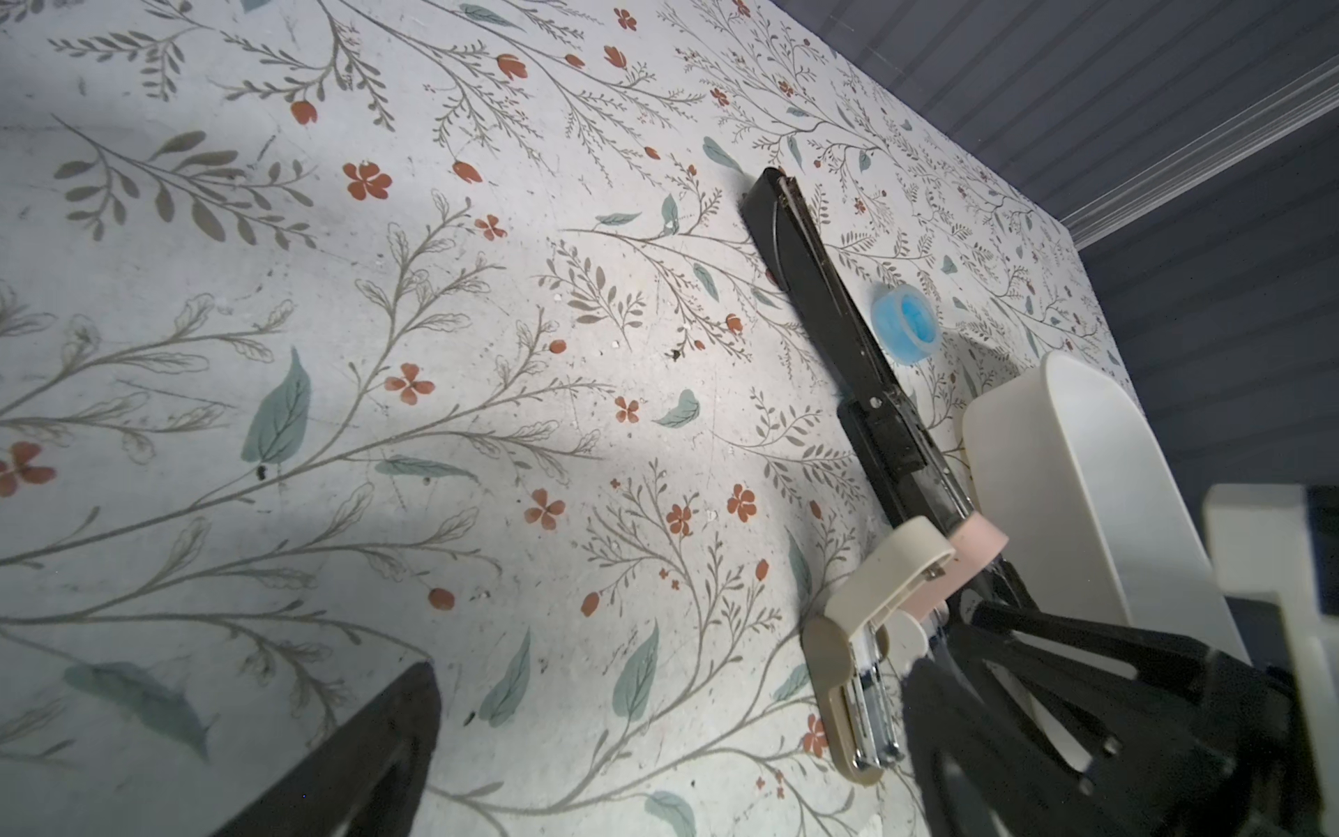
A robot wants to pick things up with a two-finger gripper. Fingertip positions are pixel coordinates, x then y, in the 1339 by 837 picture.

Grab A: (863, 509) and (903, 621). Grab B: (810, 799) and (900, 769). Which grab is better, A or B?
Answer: A

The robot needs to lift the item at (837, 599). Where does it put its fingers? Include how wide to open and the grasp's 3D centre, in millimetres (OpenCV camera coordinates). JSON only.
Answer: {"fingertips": [[801, 686], [888, 663]], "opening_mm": 56, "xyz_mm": [78, 105, 207]}

